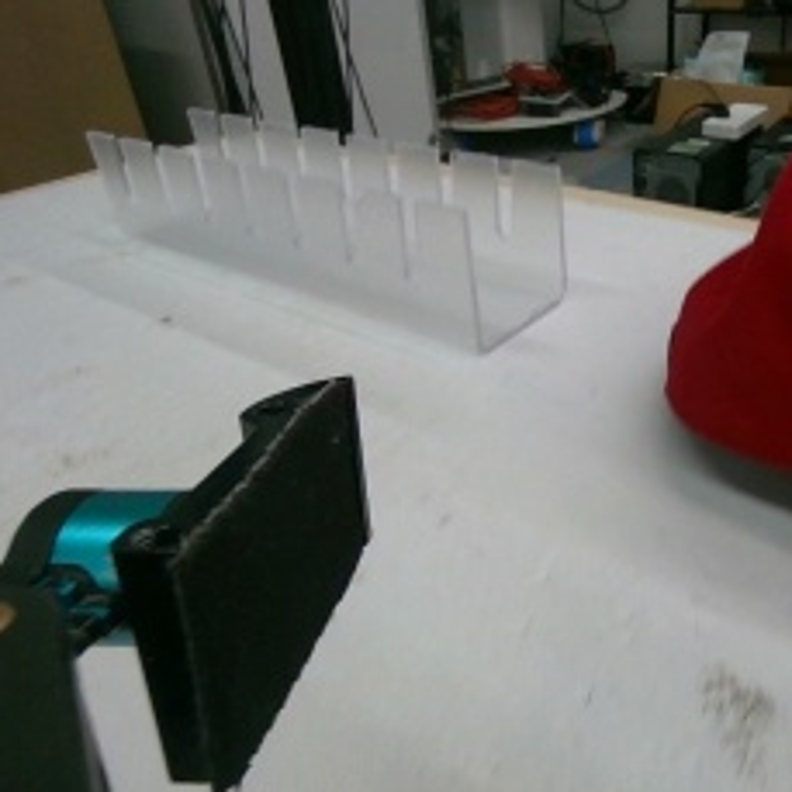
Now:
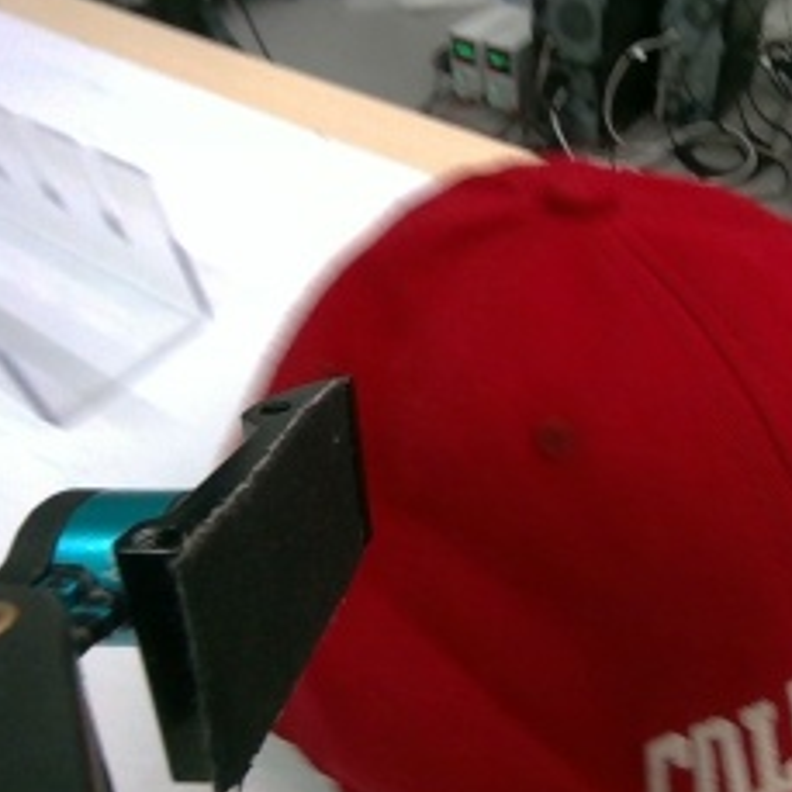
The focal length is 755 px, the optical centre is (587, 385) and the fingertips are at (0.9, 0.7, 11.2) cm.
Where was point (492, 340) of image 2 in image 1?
out of view
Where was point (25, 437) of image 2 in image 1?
[459, 362]
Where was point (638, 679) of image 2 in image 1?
out of view
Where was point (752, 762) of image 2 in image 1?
out of view
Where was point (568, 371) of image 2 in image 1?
out of view
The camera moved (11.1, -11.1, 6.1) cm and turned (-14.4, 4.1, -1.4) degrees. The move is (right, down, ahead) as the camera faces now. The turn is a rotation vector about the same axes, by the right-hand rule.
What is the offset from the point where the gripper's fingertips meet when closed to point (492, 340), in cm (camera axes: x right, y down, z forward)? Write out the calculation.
Same point in image 1: out of view, so can't triangulate
Depth by eye ≈ 14.8 cm
Right of the camera = (x − centre x) × depth ÷ focal length = (492 − 587) × 14.8 ÷ 755 = -1.9 cm
Down from the camera = (y − centre y) × depth ÷ focal length = (340 − 385) × 14.8 ÷ 755 = -0.9 cm
Offset = (right, down, depth) − fingertips = (-1.9, -0.9, 14.8) − (0.9, 0.7, 11.2) = (-2.8, -1.6, 3.6) cm
Is that point where the fingertips would close? no
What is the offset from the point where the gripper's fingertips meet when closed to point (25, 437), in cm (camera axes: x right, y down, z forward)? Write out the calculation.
Same point in image 1: (459, 362)
Lens distortion: small
With the camera's turn undone = (459, 362) rotated by (14.4, -4.1, 1.4) degrees = (399, 160)
Disparity in x = 399 − 25 = 374 px
Pixels from centre = 399 − 587 = -188 px
Depth = (focal length × move right − pixels from centre × move ahead) ÷ disparity = (755 × 11.1 − (-188) × 6.1) ÷ 374 = (8380.5 − (-1146.8)) ÷ 374 = 9527.3 ÷ 374 = 25.5 cm
Right of the camera ≈ -19.2 cm
Down from the camera ≈ 1.8 cm
Offset = (right, down, depth) − fingertips = (-19.2, 1.8, 25.5) − (0.9, 0.7, 11.2) = (-20.1, 1.1, 14.3) cm
Is that point where the fingertips would close? no
